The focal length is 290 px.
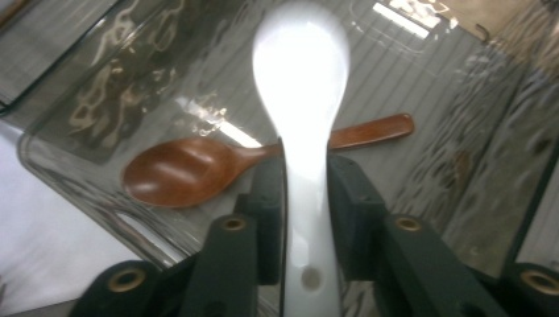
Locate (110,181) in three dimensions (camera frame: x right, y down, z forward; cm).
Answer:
(-10.9, 1.5, 18.3)

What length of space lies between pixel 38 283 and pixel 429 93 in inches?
11.00

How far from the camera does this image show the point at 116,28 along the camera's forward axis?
0.420 feet

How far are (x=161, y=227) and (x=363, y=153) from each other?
0.443 ft

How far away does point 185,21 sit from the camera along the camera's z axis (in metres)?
0.17

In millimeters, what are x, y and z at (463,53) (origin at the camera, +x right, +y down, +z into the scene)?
(140, -80, 217)

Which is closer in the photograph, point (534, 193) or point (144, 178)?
point (534, 193)

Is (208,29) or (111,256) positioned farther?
(208,29)

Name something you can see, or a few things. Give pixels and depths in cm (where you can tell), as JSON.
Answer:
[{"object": "brown wooden spoon", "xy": [197, 171], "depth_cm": 16.7}, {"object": "white spoon", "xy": [299, 93]}]

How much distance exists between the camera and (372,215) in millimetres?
71

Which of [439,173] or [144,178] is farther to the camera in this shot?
[439,173]

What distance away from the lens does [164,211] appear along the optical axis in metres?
0.18

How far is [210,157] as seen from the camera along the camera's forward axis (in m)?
0.17

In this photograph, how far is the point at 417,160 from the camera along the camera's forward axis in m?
0.19

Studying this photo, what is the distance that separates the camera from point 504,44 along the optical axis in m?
0.22

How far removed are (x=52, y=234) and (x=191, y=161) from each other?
0.325ft

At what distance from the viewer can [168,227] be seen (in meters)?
0.17

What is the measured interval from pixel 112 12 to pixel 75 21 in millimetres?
123
